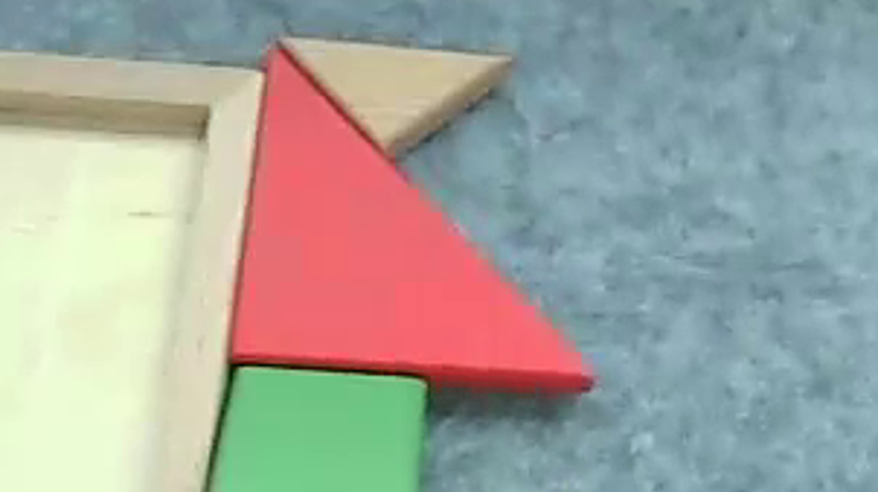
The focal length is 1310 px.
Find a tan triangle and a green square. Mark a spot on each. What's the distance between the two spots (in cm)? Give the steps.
Tan triangle: pixel (402, 94), depth ≈ 25.7 cm
Green square: pixel (318, 446), depth ≈ 22.4 cm
Difference across the image ≈ 6.7 cm
Depth difference = 25.7 - 22.4 = 3.3 cm
Distance = √(difference across the image² + depth difference²) = √(6.7² + 3.3²) = 7.5 cm
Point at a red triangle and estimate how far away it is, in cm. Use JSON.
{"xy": [361, 283], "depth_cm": 24.1}
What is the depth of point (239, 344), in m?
0.235
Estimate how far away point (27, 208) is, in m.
0.252
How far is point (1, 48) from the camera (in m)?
0.265
